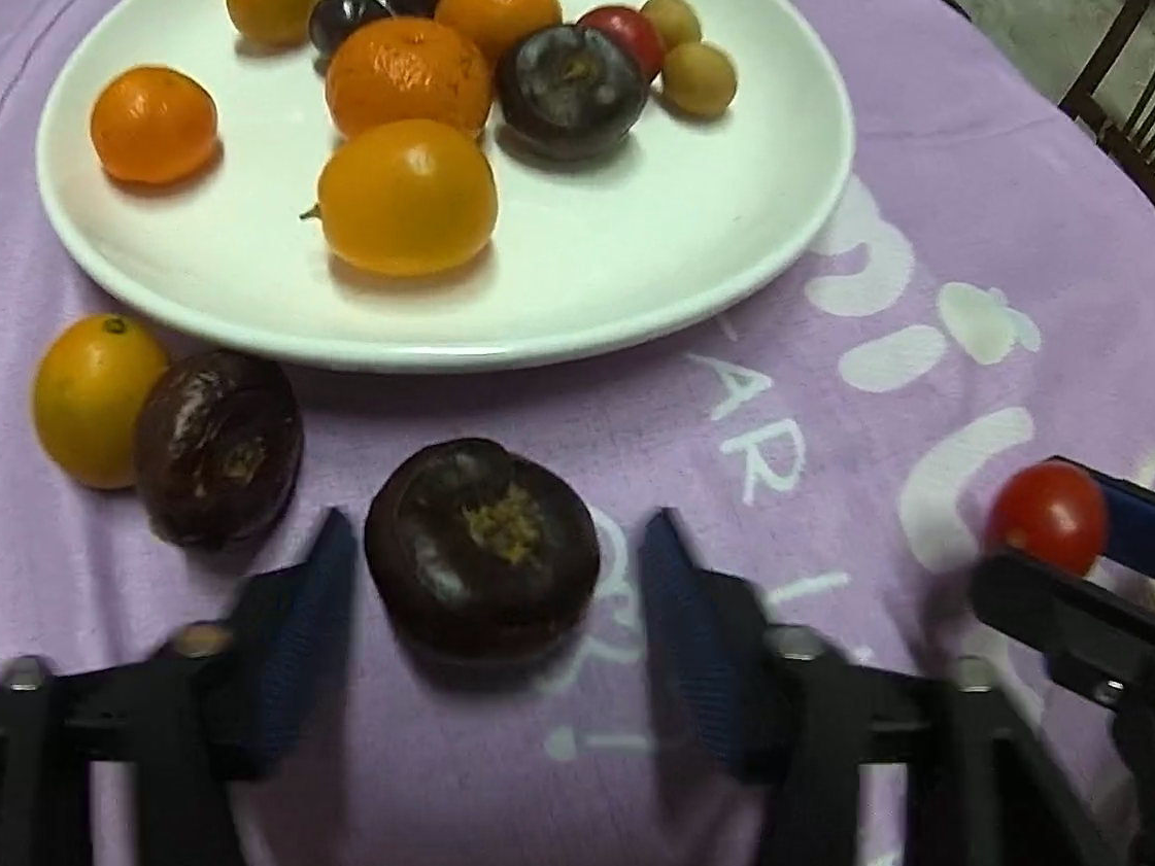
Which way should the orange near [402, 68] be pushed to move it toward the nearest side edge of the photo, right or left? left
In a depth visualization where nearer surfaces are drawn brighter, which would appear brighter, the dark wrinkled fruit near [482, 547] or the orange near [402, 68]? the dark wrinkled fruit
If the dark wrinkled fruit near [482, 547] were picked up and set down right beside the orange near [402, 68], would it have moved mostly toward the camera or away from the camera? away from the camera
If the arm reached for the image centre instead of the orange near [402, 68], which way would it be off from the orange near [402, 68], right or left? right
